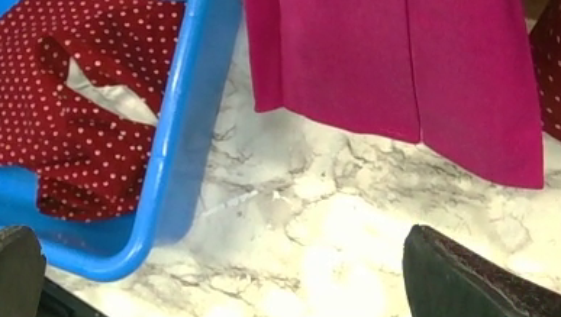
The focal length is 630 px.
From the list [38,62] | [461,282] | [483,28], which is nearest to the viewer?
[461,282]

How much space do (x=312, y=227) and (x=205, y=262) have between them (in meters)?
0.107

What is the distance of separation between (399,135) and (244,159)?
11.01 inches

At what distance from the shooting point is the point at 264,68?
1.056 ft

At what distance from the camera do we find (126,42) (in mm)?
528

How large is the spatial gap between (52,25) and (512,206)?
45.7 centimetres

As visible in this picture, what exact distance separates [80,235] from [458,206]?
33.2 cm

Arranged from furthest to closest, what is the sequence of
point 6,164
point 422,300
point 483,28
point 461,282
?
point 6,164, point 483,28, point 422,300, point 461,282

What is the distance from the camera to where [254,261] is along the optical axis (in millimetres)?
560

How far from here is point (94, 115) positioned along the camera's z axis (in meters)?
0.498

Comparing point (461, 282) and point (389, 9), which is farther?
point (389, 9)

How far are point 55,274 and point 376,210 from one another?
13.07 inches

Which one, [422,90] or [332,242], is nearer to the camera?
[422,90]

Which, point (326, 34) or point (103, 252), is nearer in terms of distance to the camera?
point (326, 34)

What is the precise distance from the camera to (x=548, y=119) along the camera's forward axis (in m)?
0.340

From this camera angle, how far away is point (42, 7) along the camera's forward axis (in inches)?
25.35

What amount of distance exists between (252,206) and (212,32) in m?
0.158

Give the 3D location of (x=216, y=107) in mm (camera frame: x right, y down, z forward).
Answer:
(-60, -48, 588)

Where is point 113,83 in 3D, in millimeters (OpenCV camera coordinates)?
(-140, -63, 521)

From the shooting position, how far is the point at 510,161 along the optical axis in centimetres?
28.3

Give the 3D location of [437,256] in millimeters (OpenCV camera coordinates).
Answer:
(31, 19, 126)

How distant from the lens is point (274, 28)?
302 mm

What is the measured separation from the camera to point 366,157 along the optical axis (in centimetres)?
54.2
